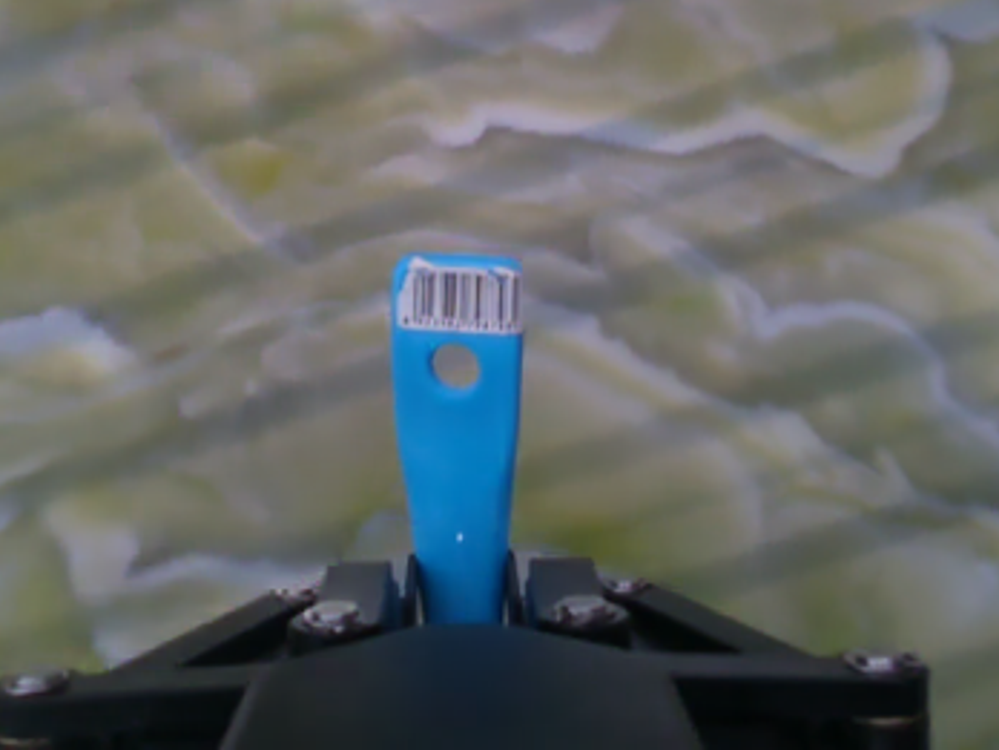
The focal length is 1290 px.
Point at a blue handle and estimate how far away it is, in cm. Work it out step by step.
Position in the image: (455, 288)
Endpoints: (400, 439), (515, 439)
Apparent size = 515 - 400 = 115 px
Physical size ~ 1.4 cm
Depth = focal length * physical size / apparent size = 1290 * 1.4 / 115 = 15.7 cm
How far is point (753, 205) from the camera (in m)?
0.35
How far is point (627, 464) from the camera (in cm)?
34.5
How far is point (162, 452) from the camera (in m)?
0.36
